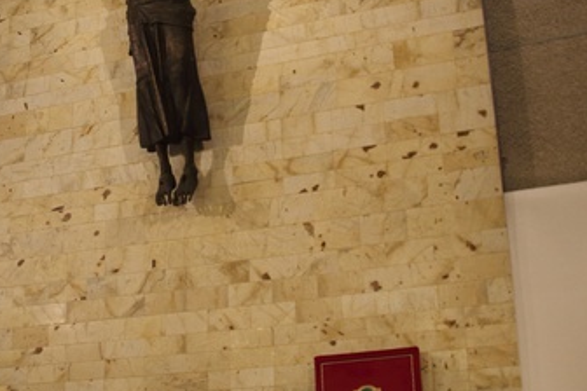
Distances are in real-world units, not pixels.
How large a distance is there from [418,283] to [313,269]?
101cm

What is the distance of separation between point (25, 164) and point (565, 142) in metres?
5.64

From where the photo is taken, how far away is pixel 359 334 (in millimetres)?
9925

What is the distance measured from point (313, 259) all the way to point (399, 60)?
2.15 m

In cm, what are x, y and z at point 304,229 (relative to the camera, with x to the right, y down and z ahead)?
(10, 33, 1039)

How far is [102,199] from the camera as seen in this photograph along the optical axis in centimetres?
1114

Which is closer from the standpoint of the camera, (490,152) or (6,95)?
(490,152)

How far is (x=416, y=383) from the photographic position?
953 centimetres

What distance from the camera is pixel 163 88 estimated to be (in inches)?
417

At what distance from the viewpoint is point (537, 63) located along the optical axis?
10.5 metres

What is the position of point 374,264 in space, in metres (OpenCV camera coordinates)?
(0.75, 0.65, 10.09)

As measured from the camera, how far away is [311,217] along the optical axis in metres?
10.4

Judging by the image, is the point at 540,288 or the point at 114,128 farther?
the point at 114,128

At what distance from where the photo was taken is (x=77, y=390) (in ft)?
34.6

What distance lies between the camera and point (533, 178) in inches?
398

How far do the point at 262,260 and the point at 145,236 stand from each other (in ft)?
4.33

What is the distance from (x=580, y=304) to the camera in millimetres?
9504

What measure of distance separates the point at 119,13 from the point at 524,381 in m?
5.88

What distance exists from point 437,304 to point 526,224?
1.09 metres

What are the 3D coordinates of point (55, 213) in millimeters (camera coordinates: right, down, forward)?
(-2579, 197, 11256)
